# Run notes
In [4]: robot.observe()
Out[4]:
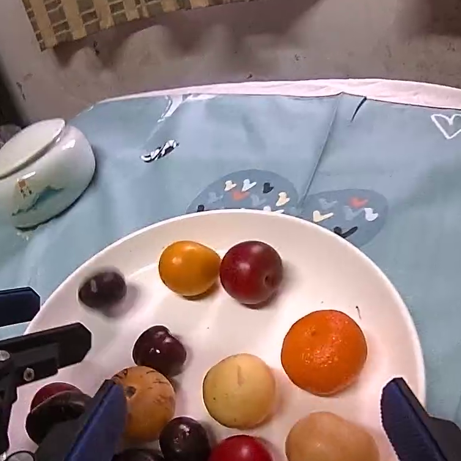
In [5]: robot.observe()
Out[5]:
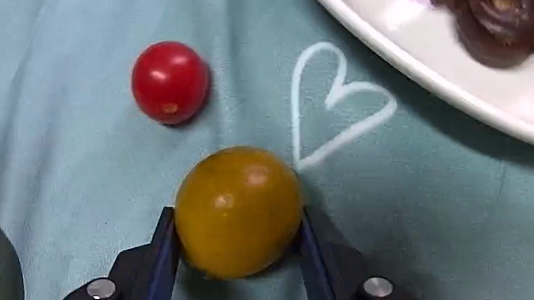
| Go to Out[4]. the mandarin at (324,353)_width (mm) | 42 |
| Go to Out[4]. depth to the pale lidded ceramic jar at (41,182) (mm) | 330 |
